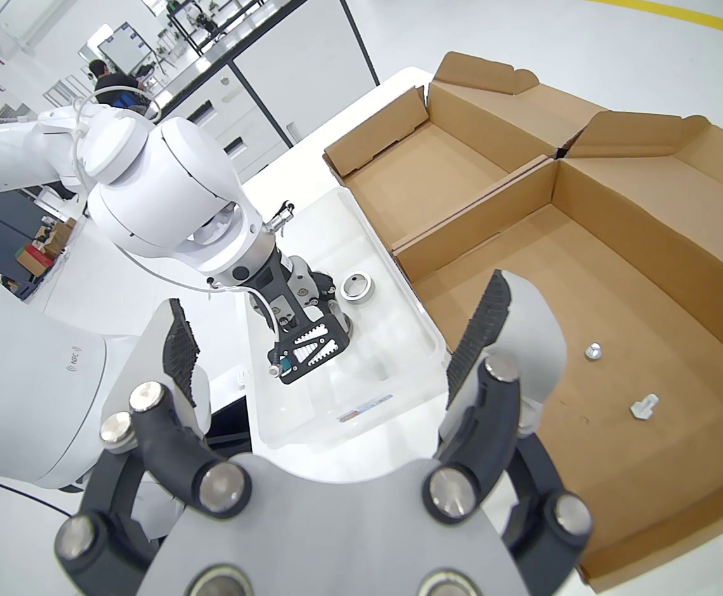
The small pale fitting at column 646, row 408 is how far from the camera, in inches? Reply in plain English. The range from the camera to the small pale fitting at column 646, row 408 is 9.9 inches.
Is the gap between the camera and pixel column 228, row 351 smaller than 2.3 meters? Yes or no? yes
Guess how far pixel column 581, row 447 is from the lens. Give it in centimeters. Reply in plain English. The range from the camera to pixel column 581, row 447 is 26.4 centimeters.
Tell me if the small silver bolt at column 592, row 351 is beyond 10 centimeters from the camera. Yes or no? yes
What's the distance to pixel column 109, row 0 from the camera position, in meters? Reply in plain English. Pixel column 109, row 0 appears at a camera distance of 3.432 meters.
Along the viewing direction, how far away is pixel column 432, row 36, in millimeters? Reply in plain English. Looking through the camera, pixel column 432, row 36 is about 2173 millimeters away.
